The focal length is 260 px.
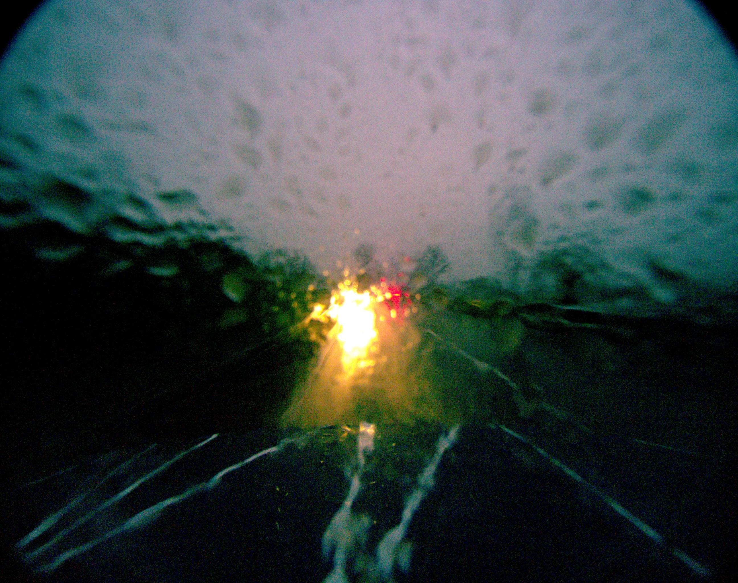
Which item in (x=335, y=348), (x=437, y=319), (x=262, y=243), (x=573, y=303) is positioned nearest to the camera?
(x=335, y=348)

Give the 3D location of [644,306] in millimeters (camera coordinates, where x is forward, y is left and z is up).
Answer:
(19068, -20131, -855)

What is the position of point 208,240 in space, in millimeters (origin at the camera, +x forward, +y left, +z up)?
(20074, 12573, 4161)

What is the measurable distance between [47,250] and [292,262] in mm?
58196

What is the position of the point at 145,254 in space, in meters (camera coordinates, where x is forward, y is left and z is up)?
(10.64, 9.24, 1.63)

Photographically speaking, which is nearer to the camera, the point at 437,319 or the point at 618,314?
the point at 437,319

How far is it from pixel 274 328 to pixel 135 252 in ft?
20.4

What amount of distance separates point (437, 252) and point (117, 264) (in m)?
27.8

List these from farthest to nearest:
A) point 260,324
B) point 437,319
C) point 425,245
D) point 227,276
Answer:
1. point 425,245
2. point 227,276
3. point 437,319
4. point 260,324

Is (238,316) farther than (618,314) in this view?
No

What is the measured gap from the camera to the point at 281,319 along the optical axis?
603 inches

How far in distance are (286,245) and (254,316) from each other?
5415cm

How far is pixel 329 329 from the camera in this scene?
38.2 feet

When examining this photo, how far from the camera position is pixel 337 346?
7971mm

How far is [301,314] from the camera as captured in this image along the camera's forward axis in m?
19.6

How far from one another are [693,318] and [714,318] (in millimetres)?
1548

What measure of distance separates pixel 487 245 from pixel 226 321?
48.4ft

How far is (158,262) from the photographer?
35.4 ft

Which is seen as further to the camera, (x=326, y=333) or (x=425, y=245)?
(x=425, y=245)

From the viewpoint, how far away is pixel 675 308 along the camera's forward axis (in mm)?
17625

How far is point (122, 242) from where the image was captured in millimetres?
12413

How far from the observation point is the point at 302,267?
7207 cm

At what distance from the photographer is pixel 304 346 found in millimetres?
8375
